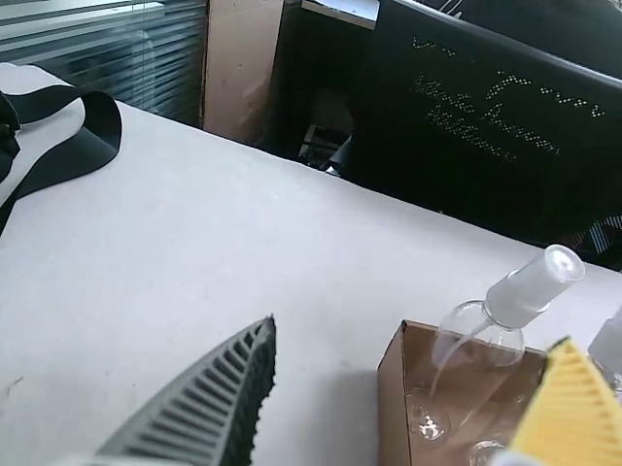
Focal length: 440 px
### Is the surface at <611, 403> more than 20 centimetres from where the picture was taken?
Nope.

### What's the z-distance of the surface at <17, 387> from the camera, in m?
0.252 metres.

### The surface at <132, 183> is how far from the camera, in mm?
434 millimetres.

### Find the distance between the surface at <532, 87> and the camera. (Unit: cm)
49.4 centimetres.

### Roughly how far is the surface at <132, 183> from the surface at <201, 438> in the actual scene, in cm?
39.5 centimetres.

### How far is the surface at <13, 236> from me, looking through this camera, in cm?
34.3 centimetres.

